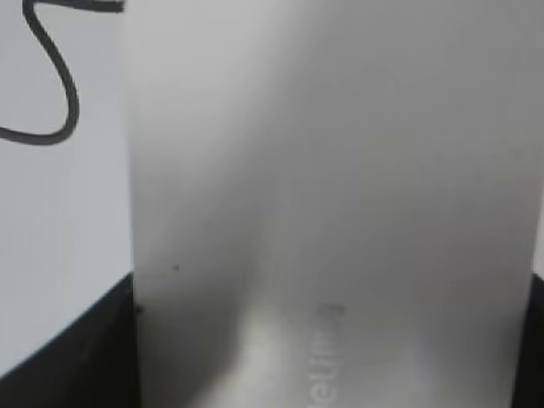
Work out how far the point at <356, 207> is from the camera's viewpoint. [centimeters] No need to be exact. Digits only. 10
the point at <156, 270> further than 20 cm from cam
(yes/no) no
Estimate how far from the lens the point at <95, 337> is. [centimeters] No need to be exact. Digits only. 9
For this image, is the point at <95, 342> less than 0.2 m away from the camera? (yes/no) yes
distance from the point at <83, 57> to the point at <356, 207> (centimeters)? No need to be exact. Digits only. 13
